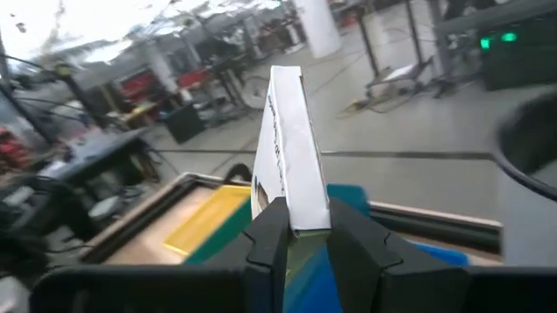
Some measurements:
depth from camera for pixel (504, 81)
roughly 2.17 meters
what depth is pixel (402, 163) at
roughly 1.98 meters
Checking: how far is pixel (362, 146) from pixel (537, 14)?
roughly 1.45 meters
